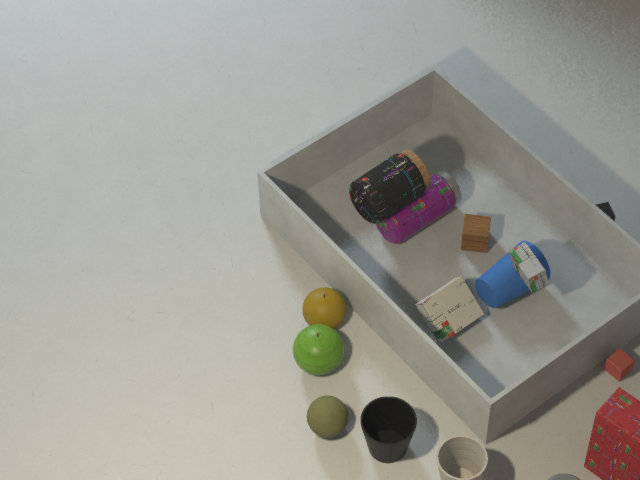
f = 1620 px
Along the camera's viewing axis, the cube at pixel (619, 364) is two hundred sixty-three centimetres out.
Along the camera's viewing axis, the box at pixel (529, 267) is two hundred sixty-three centimetres out.
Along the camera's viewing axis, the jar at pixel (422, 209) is two hundred seventy-nine centimetres out.
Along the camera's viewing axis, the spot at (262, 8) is three hundred nineteen centimetres out.
